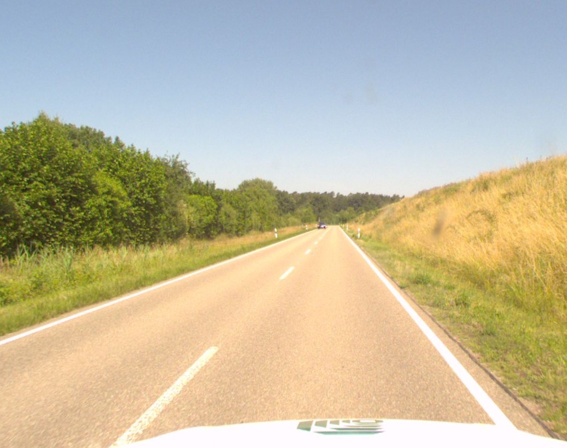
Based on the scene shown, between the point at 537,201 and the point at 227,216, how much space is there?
48.5 metres

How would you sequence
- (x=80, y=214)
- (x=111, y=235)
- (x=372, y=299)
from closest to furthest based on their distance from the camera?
1. (x=372, y=299)
2. (x=80, y=214)
3. (x=111, y=235)

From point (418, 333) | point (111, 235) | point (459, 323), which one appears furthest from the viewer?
point (111, 235)

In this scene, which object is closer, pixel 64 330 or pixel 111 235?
pixel 64 330

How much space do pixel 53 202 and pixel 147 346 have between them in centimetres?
2035

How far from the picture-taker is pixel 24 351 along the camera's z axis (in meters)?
6.72

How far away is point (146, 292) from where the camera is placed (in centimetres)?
1220

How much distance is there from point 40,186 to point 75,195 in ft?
6.06

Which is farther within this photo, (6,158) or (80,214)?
(80,214)

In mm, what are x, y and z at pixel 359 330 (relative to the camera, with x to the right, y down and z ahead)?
(1093, 1468, 7318)

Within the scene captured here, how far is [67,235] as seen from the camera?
25970 mm

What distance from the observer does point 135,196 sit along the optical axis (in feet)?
112

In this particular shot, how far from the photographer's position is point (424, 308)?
911cm

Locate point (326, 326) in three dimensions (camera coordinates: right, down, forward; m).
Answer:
(0.67, 1.49, 7.81)

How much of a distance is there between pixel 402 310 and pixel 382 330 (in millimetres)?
1734

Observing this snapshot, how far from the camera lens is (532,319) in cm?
828

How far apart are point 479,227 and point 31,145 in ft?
64.8

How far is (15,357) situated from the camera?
21.0ft

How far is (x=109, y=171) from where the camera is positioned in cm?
3415

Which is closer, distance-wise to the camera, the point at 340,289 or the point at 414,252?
the point at 340,289

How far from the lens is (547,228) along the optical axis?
475 inches

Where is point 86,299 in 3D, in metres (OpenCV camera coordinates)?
(-3.67, 1.41, 10.49)

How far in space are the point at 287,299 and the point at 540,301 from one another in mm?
4724
